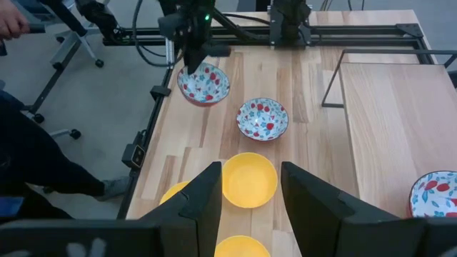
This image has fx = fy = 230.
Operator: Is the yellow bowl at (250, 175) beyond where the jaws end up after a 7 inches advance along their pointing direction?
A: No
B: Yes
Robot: B: Yes
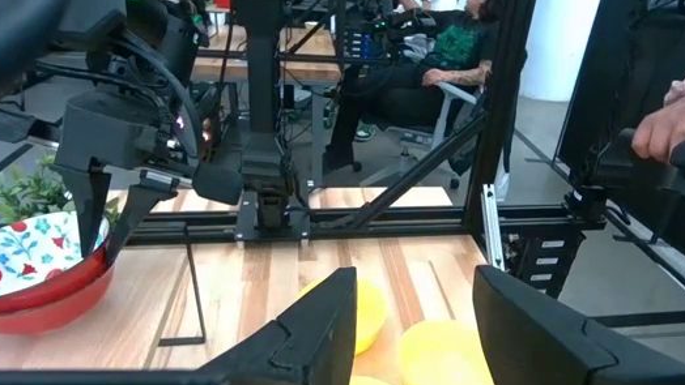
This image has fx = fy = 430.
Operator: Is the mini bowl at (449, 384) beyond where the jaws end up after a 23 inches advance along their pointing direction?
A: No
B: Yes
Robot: A: No
